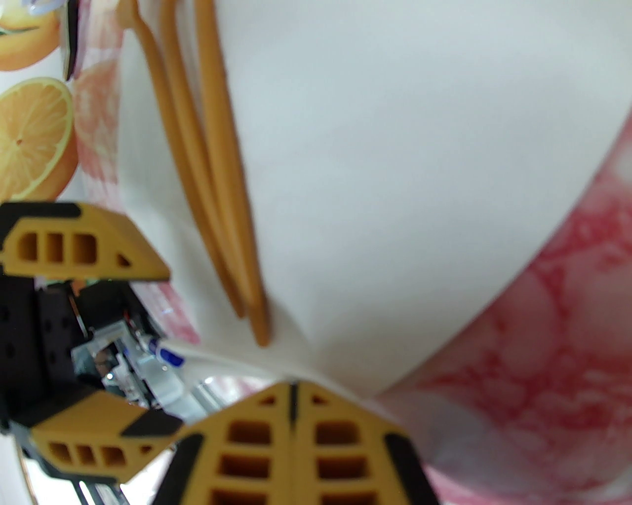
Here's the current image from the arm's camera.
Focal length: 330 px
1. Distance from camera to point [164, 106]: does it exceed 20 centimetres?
no
